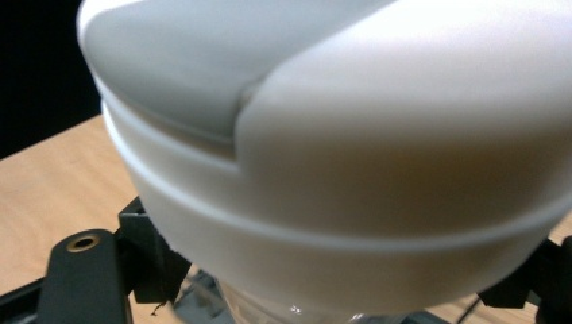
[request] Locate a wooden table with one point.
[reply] column 53, row 182
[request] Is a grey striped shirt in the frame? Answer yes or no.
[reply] No
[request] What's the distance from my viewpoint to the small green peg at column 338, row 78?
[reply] I can't see the small green peg here.
